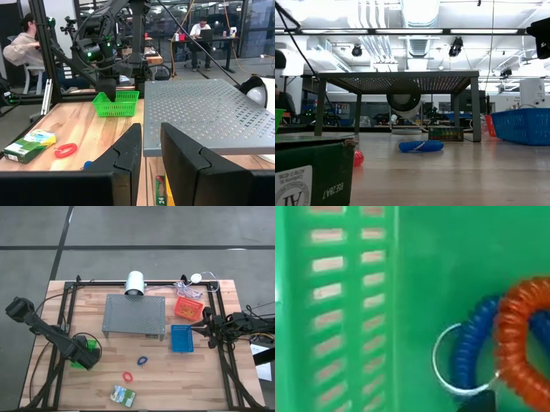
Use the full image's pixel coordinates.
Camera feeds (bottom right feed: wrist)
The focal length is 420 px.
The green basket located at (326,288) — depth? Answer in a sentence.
I'd say 11.7 cm.

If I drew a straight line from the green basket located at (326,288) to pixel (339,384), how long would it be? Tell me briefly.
Around 2.9 cm, point to point.

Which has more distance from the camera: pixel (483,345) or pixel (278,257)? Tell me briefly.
pixel (483,345)

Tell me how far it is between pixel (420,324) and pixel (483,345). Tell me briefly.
Just about 2.4 cm.

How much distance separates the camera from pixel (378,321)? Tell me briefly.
Roughly 14.4 cm.

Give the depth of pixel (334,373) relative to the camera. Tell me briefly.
Roughly 12.5 cm.

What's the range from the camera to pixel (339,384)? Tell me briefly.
Roughly 12.7 cm.

